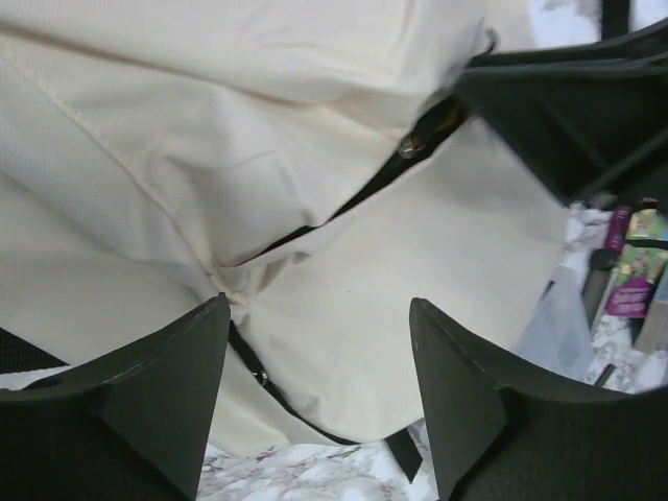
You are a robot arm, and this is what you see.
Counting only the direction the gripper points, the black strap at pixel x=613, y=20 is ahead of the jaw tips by 34.4 cm.
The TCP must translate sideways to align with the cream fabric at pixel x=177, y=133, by 5.5 cm left.
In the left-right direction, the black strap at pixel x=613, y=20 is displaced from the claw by 27.4 cm right.
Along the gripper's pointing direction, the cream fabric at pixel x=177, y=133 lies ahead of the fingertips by 5.5 cm.
